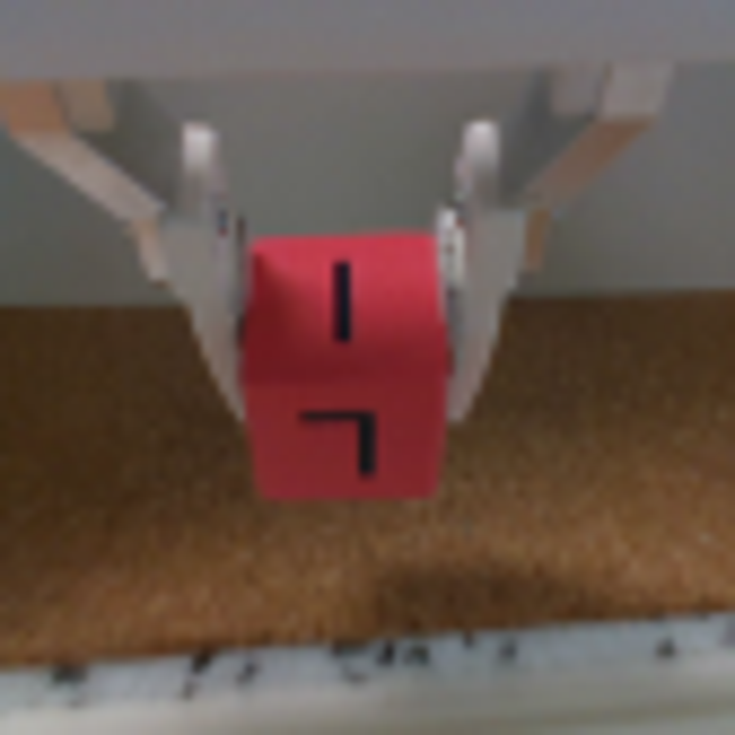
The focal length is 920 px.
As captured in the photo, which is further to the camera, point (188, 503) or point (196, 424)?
point (196, 424)

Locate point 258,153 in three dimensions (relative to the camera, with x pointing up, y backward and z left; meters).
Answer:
(0.110, -0.469, 0.060)

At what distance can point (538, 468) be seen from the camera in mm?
287

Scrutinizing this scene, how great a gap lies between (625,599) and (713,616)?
20 millimetres

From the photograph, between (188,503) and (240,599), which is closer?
(240,599)

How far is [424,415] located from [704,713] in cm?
9.8

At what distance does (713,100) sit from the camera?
18.48 inches

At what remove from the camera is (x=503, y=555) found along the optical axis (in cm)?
23.5

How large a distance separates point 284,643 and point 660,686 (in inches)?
3.36

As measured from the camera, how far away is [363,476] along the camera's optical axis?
0.180 metres

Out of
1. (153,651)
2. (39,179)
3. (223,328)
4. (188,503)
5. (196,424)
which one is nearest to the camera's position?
(223,328)

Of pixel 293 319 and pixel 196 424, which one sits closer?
pixel 293 319

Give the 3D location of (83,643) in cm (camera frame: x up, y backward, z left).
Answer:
(-5.9, -20.0, 6.3)

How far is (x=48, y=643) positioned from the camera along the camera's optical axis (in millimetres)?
199

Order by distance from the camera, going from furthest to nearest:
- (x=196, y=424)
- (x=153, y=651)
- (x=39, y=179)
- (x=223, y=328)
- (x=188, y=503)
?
(x=39, y=179), (x=196, y=424), (x=188, y=503), (x=153, y=651), (x=223, y=328)

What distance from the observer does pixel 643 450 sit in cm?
30.2

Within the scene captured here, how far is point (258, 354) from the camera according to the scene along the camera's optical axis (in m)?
0.157

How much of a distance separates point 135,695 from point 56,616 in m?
0.025

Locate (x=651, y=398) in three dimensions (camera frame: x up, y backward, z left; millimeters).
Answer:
(-11, -351, -105)

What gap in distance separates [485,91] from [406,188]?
0.062 m

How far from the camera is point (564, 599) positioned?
21.7cm

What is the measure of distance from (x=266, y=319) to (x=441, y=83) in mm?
338

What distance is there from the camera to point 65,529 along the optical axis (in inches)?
9.67
